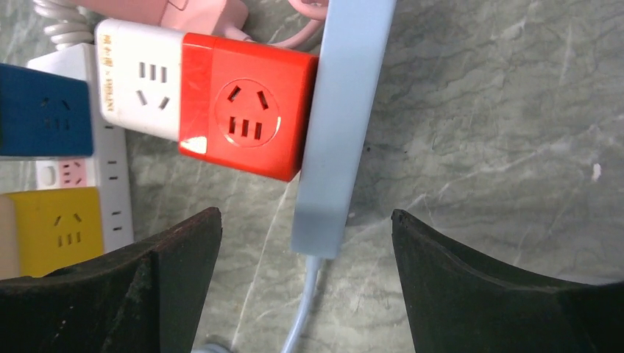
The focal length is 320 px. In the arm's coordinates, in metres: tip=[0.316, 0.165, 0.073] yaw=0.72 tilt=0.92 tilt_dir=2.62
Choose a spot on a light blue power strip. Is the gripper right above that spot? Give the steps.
Light blue power strip: at (342, 125)
Where the gripper would land: (316, 211)
Gap right in the image ≈ 0.018 m
Gap up in the image ≈ 0.042 m
Image right, in the arm's axes = (cos(yaw), sin(yaw)) = (cos(0.72), sin(0.72)) = (0.752, 0.659)
Image up, in the arm's axes = (-sin(yaw), cos(yaw)) = (-0.659, 0.752)
Move = gap right * image right + gap up * image up = 0.018 * (0.752, 0.659) + 0.042 * (-0.659, 0.752) = (-0.014, 0.043) m
Target = tip + move = (0.316, 0.165) + (-0.014, 0.043) = (0.302, 0.208) m
Length of the move = sqrt((-0.014)^2 + 0.043^2) = 0.045 m
Lined up (within 0.02 m)? 0.045 >= 0.02, so no
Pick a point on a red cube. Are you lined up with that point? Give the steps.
Red cube: at (246, 114)
Where the gripper would land: (316, 211)
Gap right in the image ≈ -0.022 m
Gap up in the image ≈ 0.046 m
Image right, in the arm's axes = (cos(yaw), sin(yaw)) = (cos(0.72), sin(0.72)) = (0.752, 0.659)
Image up, in the arm's axes = (-sin(yaw), cos(yaw)) = (-0.659, 0.752)
Move = gap right * image right + gap up * image up = -0.022 * (0.752, 0.659) + 0.046 * (-0.659, 0.752) = (-0.047, 0.020) m
Target = tip + move = (0.316, 0.165) + (-0.047, 0.020) = (0.269, 0.185) m
Length of the move = sqrt((-0.047)^2 + 0.020^2) = 0.051 m
Lined up (within 0.02 m)? 0.051 >= 0.02, so no
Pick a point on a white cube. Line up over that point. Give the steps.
White cube: at (140, 80)
Where the gripper would land: (316, 211)
Gap right in the image ≈ -0.084 m
Gap up in the image ≈ 0.067 m
Image right, in the arm's axes = (cos(yaw), sin(yaw)) = (cos(0.72), sin(0.72)) = (0.752, 0.659)
Image up, in the arm's axes = (-sin(yaw), cos(yaw)) = (-0.659, 0.752)
Move = gap right * image right + gap up * image up = -0.084 * (0.752, 0.659) + 0.067 * (-0.659, 0.752) = (-0.107, -0.005) m
Target = tip + move = (0.316, 0.165) + (-0.107, -0.005) = (0.209, 0.160) m
Length of the move = sqrt((-0.107)^2 + (-0.005)^2) = 0.107 m
Lined up to begin with (within 0.02 m)? 0.107 >= 0.02, so no
